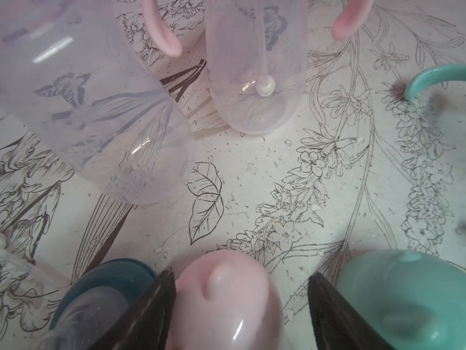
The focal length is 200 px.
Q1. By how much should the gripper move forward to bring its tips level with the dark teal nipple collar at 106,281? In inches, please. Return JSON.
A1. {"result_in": 0.6}

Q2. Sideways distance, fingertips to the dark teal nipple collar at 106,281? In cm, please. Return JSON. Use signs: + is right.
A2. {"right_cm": -8.3}

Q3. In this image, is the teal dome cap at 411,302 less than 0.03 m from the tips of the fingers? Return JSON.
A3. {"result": false}

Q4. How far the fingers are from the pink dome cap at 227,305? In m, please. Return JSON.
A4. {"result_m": 0.013}

